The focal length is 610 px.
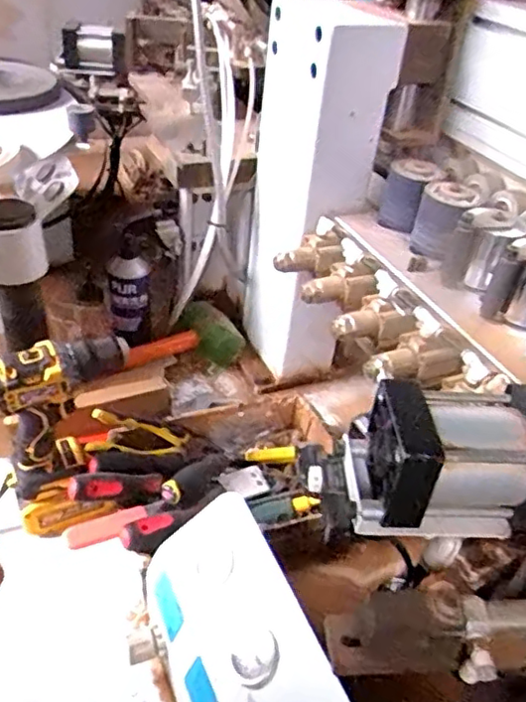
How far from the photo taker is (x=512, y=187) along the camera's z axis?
0.723 metres

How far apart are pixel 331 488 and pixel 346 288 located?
322mm

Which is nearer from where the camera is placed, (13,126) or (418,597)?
(418,597)

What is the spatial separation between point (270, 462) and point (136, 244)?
39.3 cm

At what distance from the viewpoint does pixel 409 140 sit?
0.843m

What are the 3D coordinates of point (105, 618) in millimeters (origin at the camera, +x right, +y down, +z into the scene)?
(-176, 297, 695)

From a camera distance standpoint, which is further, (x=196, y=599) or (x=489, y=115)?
(x=489, y=115)

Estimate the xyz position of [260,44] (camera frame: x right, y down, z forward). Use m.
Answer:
(-0.004, -0.450, 0.882)

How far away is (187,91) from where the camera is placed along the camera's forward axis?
1021 millimetres

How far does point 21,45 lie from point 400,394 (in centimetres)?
156.0

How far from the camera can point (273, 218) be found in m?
0.932

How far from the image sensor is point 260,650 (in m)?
0.524

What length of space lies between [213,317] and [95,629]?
0.504 meters

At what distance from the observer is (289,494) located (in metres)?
0.774

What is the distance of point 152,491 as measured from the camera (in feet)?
2.364

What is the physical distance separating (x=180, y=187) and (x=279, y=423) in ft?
1.316

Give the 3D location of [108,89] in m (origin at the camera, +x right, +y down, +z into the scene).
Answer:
(-0.307, -0.518, 1.195)

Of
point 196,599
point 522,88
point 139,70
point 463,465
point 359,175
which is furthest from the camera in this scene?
point 139,70

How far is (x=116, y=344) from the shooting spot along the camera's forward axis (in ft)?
2.202

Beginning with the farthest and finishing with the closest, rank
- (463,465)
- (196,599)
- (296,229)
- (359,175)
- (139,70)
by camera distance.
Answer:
(139,70) → (296,229) → (359,175) → (196,599) → (463,465)

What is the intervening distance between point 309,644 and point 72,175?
38.32 inches

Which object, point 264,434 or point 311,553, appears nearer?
point 311,553

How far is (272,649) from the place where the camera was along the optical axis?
52.1cm
